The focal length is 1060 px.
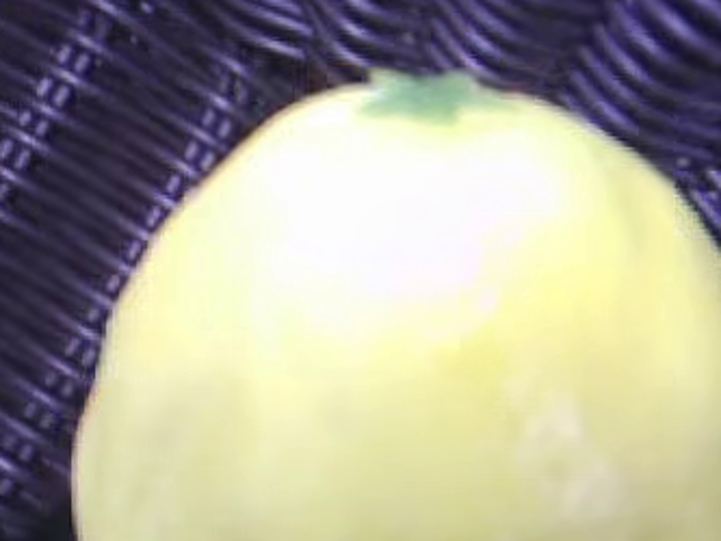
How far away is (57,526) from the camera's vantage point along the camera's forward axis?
0.099 metres

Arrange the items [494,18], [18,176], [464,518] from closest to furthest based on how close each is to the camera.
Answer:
[464,518] → [494,18] → [18,176]

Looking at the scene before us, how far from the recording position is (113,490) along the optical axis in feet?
0.273

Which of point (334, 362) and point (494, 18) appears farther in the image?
point (494, 18)

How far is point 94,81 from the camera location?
0.680ft

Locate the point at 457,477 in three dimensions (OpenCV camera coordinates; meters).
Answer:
(0.006, 0.014, 0.069)

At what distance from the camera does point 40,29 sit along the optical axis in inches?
8.18

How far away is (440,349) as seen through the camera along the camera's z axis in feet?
0.228

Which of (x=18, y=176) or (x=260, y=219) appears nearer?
(x=260, y=219)

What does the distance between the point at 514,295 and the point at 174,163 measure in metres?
0.145

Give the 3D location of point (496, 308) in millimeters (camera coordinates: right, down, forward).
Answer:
(9, 3, 70)

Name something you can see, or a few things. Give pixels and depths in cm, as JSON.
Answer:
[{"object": "lemon", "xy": [447, 498], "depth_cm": 6.9}]

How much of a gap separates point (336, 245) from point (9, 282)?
0.486 feet

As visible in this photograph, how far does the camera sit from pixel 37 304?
20.6 centimetres

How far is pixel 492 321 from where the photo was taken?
0.070 meters

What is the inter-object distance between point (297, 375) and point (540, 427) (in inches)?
0.65

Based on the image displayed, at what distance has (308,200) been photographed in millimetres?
75

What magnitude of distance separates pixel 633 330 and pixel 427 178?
0.059 ft
